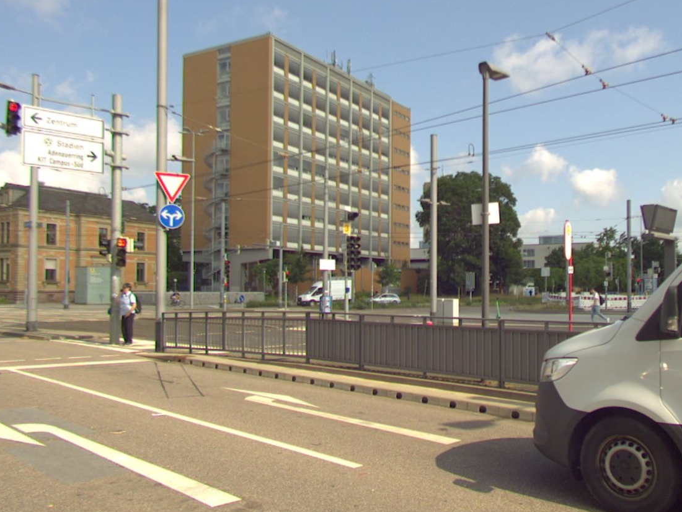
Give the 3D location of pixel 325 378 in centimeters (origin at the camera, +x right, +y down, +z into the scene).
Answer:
(-25, 203, 1057)

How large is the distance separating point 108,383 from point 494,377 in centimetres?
653

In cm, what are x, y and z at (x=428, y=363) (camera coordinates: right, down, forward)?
(137, 163, 944)

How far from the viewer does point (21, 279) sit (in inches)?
2907

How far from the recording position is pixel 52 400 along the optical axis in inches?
353

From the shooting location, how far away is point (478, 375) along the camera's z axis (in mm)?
8722

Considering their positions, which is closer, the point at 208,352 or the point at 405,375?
the point at 405,375

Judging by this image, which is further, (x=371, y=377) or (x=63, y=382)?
(x=63, y=382)

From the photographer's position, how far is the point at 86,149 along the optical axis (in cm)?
1616

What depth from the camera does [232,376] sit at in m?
12.0

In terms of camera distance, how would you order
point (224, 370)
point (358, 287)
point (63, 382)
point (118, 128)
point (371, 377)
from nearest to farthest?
1. point (371, 377)
2. point (63, 382)
3. point (224, 370)
4. point (118, 128)
5. point (358, 287)

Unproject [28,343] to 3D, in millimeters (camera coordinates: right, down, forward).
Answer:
(-9215, 2563, 19616)

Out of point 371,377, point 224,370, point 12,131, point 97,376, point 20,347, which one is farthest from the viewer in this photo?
point 20,347

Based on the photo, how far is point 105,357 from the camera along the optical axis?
15670mm

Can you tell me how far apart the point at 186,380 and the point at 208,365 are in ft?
5.77

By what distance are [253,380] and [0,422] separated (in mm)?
4563

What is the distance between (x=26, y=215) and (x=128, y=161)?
64677 mm

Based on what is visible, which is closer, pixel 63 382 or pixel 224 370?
pixel 63 382

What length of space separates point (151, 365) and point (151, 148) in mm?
6481

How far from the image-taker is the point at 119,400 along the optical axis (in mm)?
9036

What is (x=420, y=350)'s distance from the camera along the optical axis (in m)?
9.55

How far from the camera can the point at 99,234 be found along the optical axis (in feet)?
265

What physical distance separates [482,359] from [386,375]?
192cm
